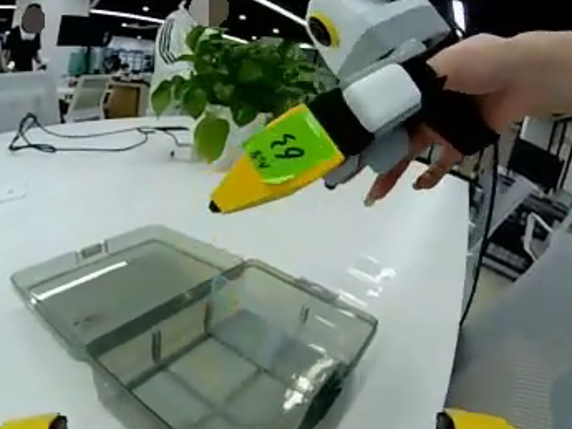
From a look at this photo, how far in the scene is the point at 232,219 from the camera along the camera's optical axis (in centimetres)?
47.1

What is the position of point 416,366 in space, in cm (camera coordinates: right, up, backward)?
(11.6, -12.6, -26.6)

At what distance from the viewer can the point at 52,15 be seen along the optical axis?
361.5 centimetres

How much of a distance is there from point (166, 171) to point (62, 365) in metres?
0.482

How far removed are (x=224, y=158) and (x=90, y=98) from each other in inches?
94.08

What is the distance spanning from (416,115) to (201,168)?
56.9 centimetres

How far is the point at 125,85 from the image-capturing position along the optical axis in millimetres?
3836

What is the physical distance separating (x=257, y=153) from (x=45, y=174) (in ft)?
1.798

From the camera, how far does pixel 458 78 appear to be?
155mm

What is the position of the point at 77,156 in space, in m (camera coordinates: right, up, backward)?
(-0.423, 0.134, -0.624)

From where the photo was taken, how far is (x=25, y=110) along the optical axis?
2.867 ft

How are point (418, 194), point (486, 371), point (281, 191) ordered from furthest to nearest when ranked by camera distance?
point (418, 194)
point (486, 371)
point (281, 191)

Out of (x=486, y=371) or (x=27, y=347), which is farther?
(x=486, y=371)

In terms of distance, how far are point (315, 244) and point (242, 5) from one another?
5.540m

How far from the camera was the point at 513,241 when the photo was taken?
2.616 m

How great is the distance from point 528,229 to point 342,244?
7.402 feet

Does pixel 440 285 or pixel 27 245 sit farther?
pixel 440 285

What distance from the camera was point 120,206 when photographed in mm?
435

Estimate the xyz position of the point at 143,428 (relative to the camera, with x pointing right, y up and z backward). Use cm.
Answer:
(-7.9, -11.9, -15.8)

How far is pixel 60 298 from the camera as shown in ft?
0.673

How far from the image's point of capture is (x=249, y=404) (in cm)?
19.5

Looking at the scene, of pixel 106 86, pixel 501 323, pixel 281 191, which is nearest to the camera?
pixel 281 191

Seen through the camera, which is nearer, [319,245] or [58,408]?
[58,408]
